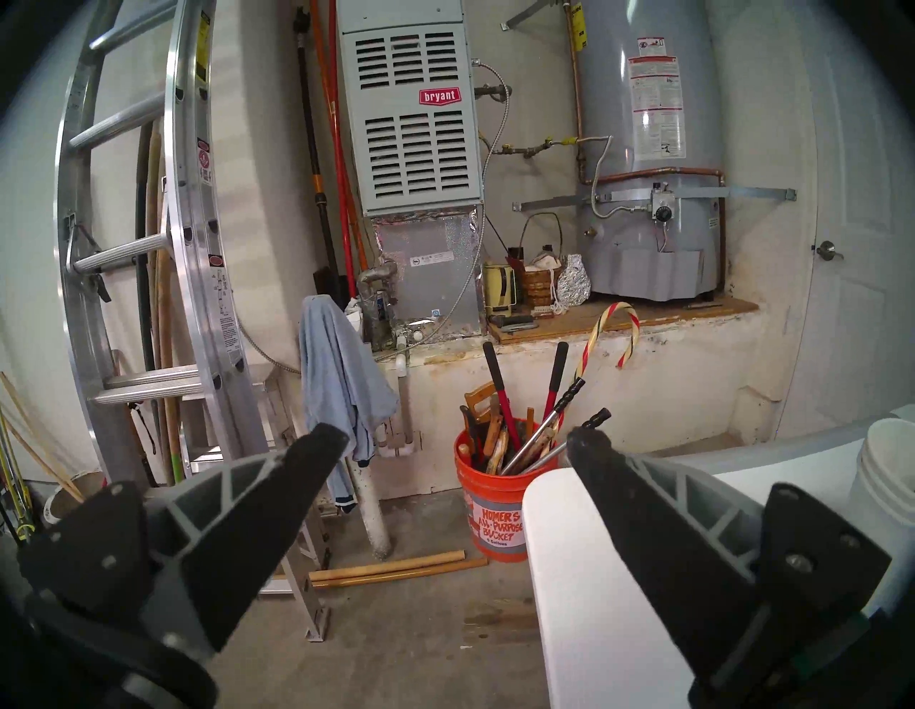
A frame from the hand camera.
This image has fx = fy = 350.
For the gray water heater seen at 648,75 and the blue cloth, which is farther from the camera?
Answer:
the gray water heater
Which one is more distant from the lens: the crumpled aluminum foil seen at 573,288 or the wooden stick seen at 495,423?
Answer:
the crumpled aluminum foil
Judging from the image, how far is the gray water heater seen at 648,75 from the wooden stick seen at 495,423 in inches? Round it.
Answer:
about 53 inches
